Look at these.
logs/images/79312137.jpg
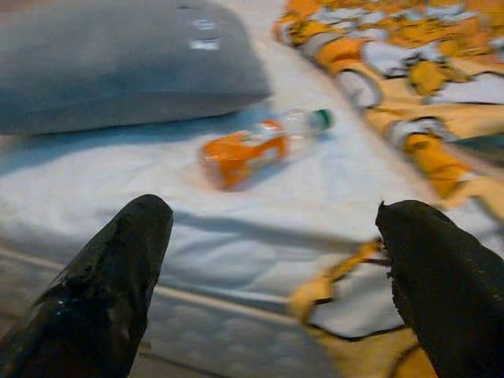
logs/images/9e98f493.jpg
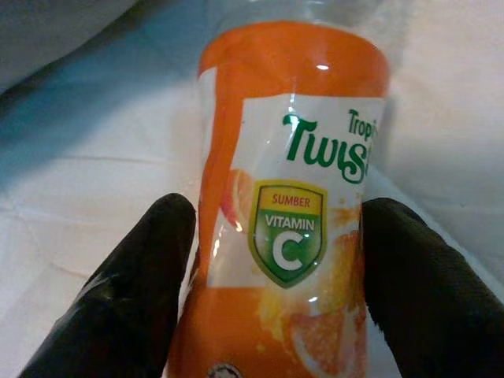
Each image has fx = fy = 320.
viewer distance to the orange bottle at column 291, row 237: 7.2 cm
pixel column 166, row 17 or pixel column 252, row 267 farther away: pixel column 166, row 17
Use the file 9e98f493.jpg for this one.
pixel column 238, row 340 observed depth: 6.8 cm
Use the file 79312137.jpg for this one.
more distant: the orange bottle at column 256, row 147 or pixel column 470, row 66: pixel column 470, row 66
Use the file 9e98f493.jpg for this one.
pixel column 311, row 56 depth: 7.6 cm
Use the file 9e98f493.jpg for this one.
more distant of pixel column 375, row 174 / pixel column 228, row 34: pixel column 375, row 174
